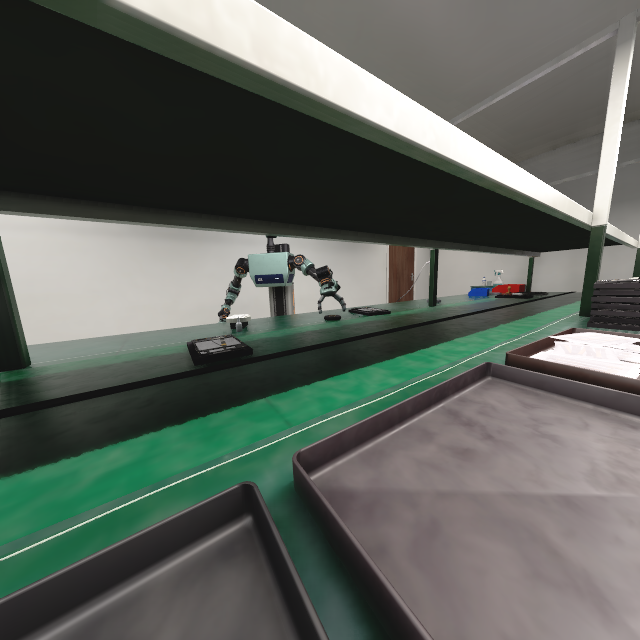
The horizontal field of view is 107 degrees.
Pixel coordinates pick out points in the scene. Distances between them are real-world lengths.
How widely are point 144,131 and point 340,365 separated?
1.786ft

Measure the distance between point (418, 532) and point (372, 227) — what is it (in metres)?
1.07

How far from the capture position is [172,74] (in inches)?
10.36

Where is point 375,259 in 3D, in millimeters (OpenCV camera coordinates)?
(995, -1084, 4181)

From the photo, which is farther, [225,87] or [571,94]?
[571,94]

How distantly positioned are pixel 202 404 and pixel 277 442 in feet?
0.59

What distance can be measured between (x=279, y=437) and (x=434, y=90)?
3195mm

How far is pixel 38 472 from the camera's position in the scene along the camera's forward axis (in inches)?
10.19

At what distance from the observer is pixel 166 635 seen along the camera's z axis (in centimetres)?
13.1

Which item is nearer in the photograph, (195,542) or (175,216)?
(195,542)

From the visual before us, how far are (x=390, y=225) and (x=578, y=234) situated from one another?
54.74 inches

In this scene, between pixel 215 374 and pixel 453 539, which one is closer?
pixel 453 539

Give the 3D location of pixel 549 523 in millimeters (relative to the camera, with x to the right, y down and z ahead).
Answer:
(179, 159, 182)

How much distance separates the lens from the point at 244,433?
0.31 metres

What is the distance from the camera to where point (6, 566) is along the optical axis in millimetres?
170

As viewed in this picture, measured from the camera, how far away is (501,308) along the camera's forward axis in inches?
55.91

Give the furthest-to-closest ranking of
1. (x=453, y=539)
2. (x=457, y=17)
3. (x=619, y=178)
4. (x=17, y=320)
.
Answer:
1. (x=619, y=178)
2. (x=457, y=17)
3. (x=17, y=320)
4. (x=453, y=539)

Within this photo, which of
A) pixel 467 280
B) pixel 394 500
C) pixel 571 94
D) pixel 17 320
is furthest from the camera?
pixel 467 280

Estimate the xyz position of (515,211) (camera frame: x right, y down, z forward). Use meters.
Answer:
(0.740, -0.411, 0.883)

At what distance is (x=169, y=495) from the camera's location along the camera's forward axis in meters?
0.22

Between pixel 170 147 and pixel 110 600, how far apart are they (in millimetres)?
549

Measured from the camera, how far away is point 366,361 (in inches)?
22.64

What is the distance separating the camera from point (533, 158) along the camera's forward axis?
11.499 ft
